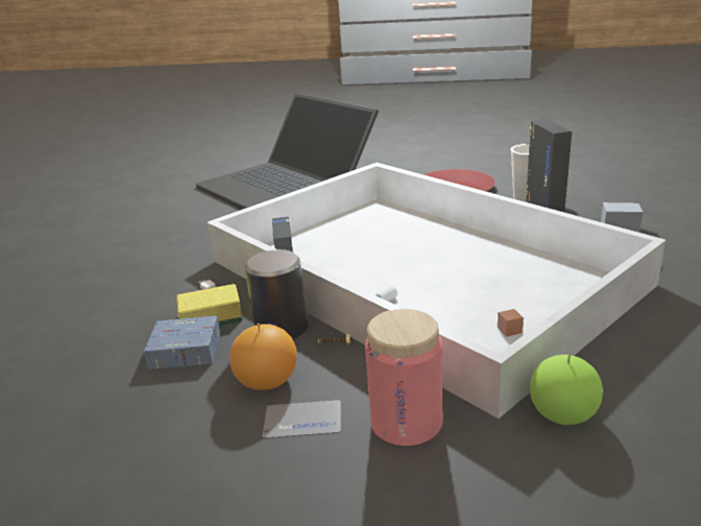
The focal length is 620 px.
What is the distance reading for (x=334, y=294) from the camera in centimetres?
84.3

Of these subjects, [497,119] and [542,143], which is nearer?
[542,143]

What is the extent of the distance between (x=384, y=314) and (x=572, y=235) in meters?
0.47

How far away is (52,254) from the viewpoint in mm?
1171

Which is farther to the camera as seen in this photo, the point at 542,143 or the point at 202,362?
the point at 542,143

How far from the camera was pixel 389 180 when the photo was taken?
4.129ft

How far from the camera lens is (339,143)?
138.8 centimetres

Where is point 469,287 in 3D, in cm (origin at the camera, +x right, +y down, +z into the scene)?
(18.3, 3.8, 94.0)

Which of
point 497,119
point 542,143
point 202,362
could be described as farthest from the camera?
point 497,119

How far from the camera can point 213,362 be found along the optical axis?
2.688ft

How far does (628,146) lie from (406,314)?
3.712 ft

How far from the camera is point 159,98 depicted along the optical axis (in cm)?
243.7

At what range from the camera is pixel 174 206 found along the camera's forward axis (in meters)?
1.35

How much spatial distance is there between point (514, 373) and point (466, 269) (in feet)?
1.10

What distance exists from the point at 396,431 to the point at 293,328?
250mm

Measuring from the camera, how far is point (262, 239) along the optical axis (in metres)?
1.13

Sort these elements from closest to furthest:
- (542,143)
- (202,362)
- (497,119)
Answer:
(202,362) < (542,143) < (497,119)

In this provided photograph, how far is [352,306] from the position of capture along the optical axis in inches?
32.30

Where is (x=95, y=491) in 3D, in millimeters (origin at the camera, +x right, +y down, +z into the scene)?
(-257, 230, 635)

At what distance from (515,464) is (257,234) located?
65.5 cm

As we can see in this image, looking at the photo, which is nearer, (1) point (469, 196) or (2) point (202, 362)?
(2) point (202, 362)

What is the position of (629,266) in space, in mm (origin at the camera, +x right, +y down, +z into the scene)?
(373, 5, 814)

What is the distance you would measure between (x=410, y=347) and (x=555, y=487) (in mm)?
194
